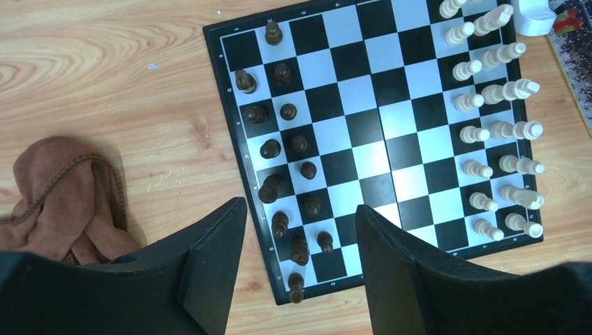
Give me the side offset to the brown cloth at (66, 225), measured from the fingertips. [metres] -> left by 0.21 metres
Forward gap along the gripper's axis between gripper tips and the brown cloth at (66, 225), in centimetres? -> about 5 centimetres
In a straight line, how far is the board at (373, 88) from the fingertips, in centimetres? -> about 18 centimetres
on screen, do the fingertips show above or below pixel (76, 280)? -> above
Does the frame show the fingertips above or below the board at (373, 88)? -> below
